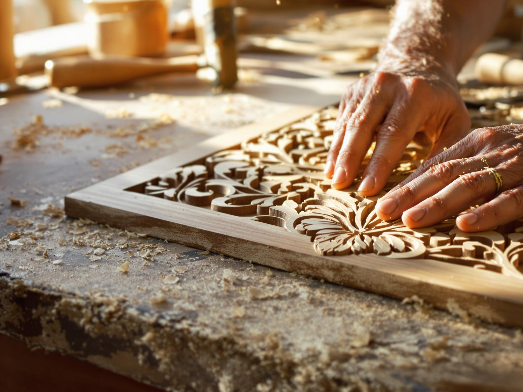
the rolling pin shaped tool at (113, 70) breadth = 0.04m.
the wooden dowel at (522, 73) to the rolling pin shaped tool at (113, 70) straight line = 0.58m.
the rolling pin shaped tool at (113, 70) depth (from camera) = 1.25m.
